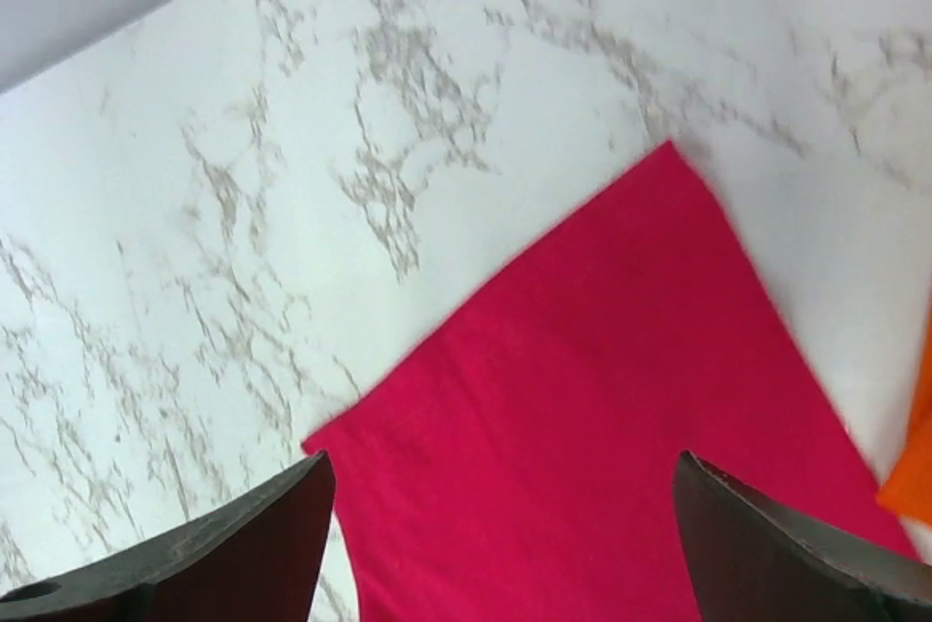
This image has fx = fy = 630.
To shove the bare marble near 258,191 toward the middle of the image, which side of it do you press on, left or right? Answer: left
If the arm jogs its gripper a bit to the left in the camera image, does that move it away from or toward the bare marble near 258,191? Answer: toward
